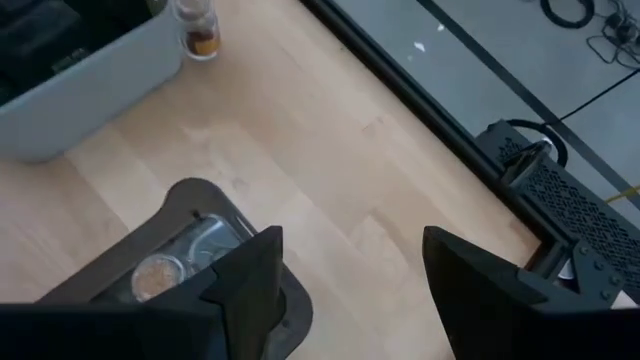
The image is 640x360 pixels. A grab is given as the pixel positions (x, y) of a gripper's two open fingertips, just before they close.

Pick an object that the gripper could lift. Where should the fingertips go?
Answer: [[513, 153], [542, 178]]

